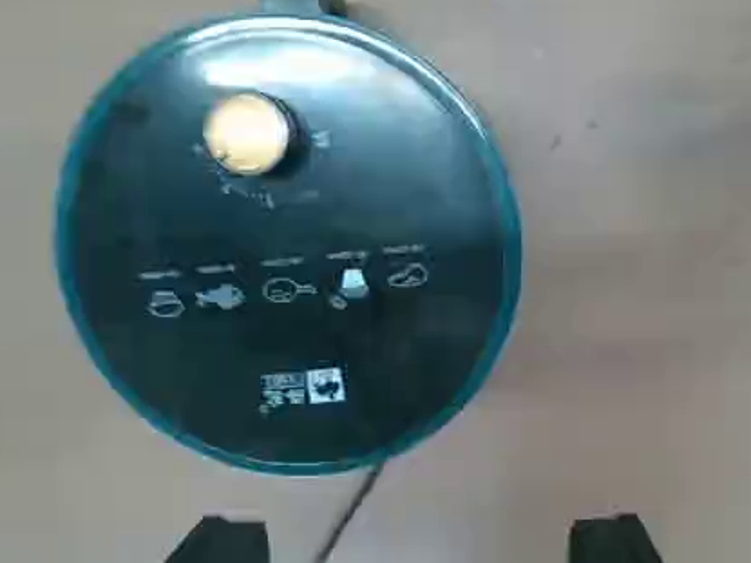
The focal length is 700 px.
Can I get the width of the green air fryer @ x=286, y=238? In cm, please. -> 20.9 cm.
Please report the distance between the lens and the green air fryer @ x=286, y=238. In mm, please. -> 307 mm.
